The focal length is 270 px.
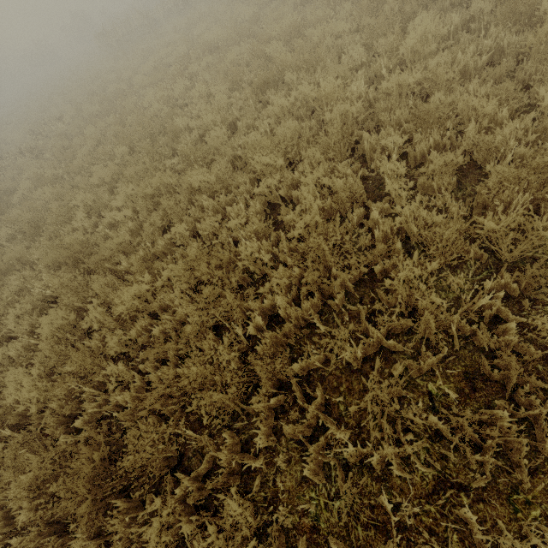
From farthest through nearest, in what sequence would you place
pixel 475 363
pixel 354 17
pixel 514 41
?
pixel 354 17 > pixel 514 41 > pixel 475 363

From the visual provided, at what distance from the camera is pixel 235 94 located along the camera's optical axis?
695 cm

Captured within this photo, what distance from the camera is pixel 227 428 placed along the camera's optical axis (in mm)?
2971

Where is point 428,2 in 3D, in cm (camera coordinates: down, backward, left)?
(-594, -598, -338)

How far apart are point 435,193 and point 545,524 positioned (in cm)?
322

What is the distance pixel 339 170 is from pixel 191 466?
4.29 meters

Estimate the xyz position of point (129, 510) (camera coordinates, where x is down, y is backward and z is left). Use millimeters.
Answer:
(2327, -2693, 1418)

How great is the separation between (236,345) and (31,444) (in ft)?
9.50

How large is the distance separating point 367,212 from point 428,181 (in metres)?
0.81

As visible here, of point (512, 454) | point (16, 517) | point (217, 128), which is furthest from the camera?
point (217, 128)

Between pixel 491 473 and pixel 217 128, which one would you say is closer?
pixel 491 473

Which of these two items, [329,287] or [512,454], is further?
[329,287]

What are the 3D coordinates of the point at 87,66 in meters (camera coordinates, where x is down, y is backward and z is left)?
(-18.33, -24.19, 16.44)

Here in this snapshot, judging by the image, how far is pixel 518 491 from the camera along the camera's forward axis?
1.95 m

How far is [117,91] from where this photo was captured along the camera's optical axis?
484 inches

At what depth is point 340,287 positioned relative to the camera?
125 inches

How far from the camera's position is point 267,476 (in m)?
2.59

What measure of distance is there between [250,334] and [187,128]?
6.60 meters

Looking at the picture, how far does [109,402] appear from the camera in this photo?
3.75 meters

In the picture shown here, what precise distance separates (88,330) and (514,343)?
17.6ft

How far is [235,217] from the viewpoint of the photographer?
181 inches

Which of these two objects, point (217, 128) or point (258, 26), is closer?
point (217, 128)

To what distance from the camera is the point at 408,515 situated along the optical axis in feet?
6.87
